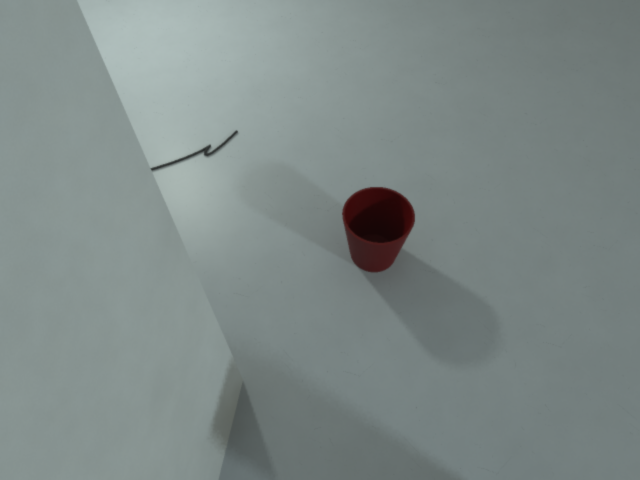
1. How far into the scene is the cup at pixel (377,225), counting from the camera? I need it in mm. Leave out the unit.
687
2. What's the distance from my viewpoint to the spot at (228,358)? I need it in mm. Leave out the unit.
508
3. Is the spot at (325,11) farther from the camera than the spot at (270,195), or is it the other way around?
spot at (325,11)
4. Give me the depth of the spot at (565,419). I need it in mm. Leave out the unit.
559
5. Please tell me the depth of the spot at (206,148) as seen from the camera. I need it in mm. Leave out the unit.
801
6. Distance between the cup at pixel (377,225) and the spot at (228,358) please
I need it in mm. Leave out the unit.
289
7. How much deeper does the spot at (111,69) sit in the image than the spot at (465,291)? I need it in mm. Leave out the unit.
273
